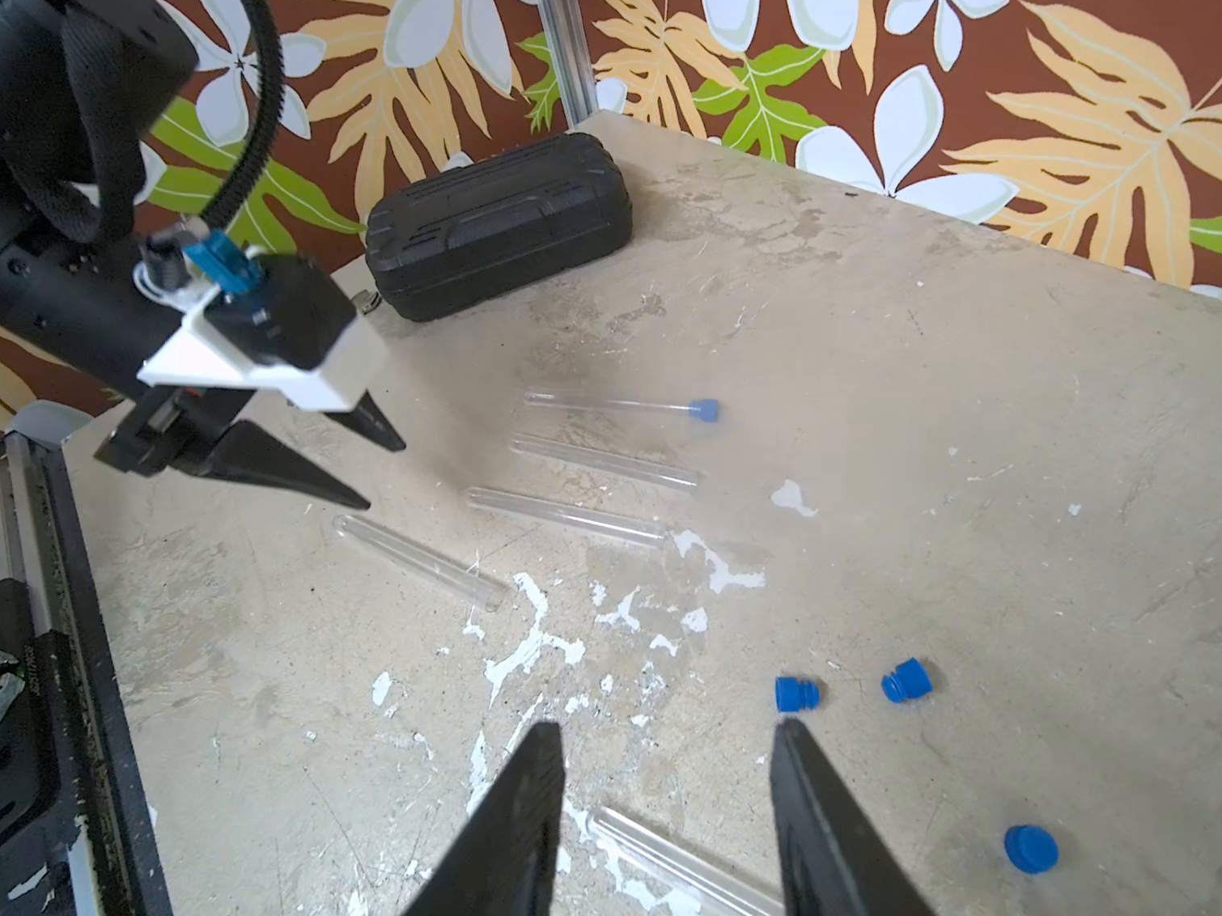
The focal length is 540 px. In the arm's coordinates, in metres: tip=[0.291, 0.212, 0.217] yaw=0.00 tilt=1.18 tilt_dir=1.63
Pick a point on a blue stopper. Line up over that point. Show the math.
Blue stopper: at (1030, 842)
Where the gripper would land: (728, 874)
Offset right in the image ~ 0.127 m
Offset up in the image ~ 0.008 m
Image right, in the arm's axes = (cos(yaw), sin(yaw)) = (cos(0.00), sin(0.00)) = (1.000, 0.000)
Image up, in the arm's axes = (-sin(yaw), cos(yaw)) = (0.000, 1.000)
Move = offset right * image right + offset up * image up = 0.127 * (1.000, 0.000) + 0.008 * (0.000, 1.000) = (0.127, 0.008) m
Goal = tip + move = (0.291, 0.212) + (0.127, 0.008) = (0.418, 0.220) m
Length of the move = sqrt(0.127**2 + 0.008**2) = 0.127 m
Lined up before moving (within 0.02 m)? 0.127 >= 0.02, so no
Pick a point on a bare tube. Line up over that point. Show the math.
Bare tube: at (598, 522)
Where the gripper would land: (728, 874)
Offset right in the image ~ -0.074 m
Offset up in the image ~ 0.175 m
Image right, in the arm's axes = (cos(yaw), sin(yaw)) = (cos(0.00), sin(0.00)) = (1.000, 0.000)
Image up, in the arm's axes = (-sin(yaw), cos(yaw)) = (0.000, 1.000)
Move = offset right * image right + offset up * image up = -0.074 * (1.000, 0.000) + 0.175 * (0.000, 1.000) = (-0.074, 0.175) m
Goal = tip + move = (0.291, 0.212) + (-0.074, 0.175) = (0.217, 0.387) m
Length of the move = sqrt((-0.074)**2 + 0.175**2) = 0.190 m
Lined up before moving (within 0.02 m)? 0.190 >= 0.02, so no
